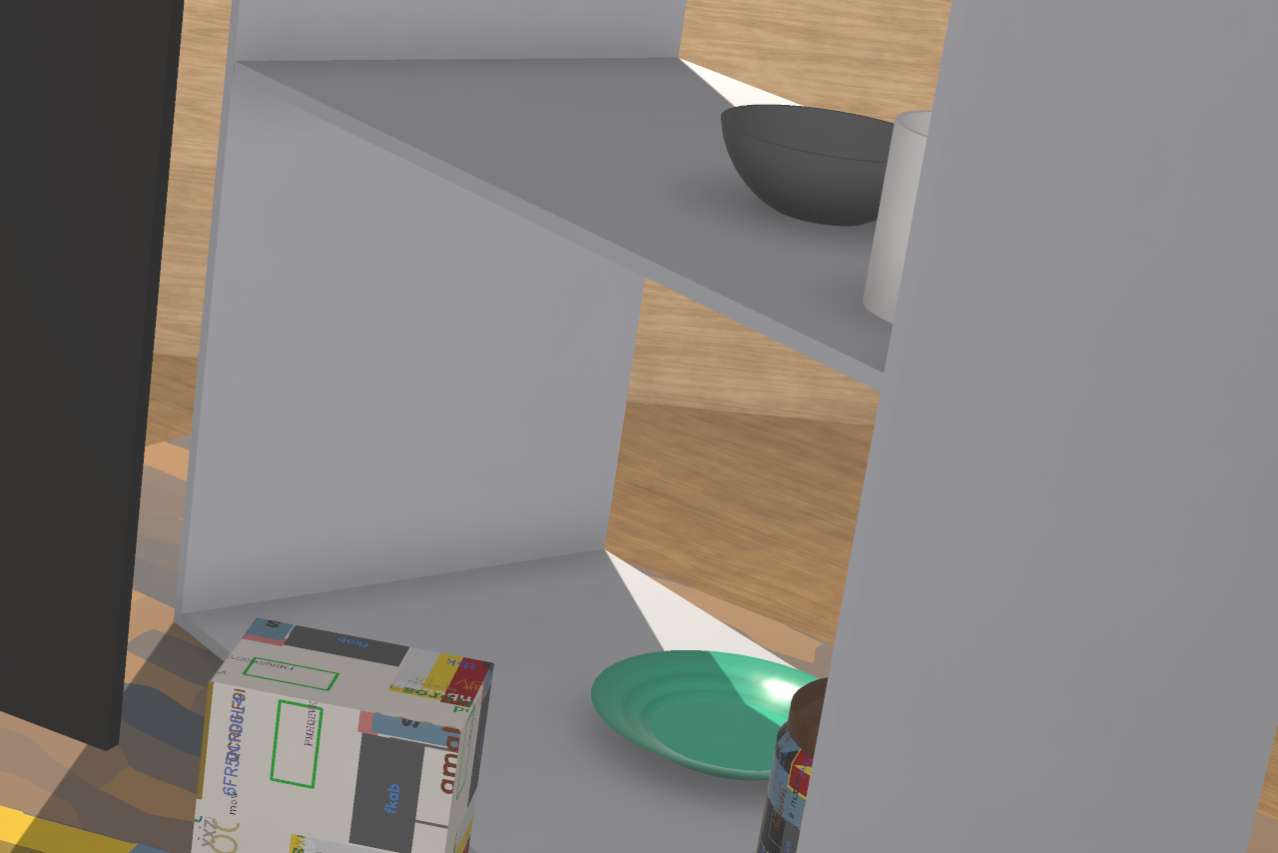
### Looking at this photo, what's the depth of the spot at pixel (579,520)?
Roughly 1.62 m.

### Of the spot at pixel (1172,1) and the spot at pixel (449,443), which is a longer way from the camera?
The spot at pixel (449,443) is further.

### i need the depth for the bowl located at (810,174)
The camera is 1.18 m from the bowl located at (810,174).

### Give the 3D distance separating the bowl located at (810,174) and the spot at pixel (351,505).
0.44 m or so.

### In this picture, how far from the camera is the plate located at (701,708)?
Estimated at 1.43 m.

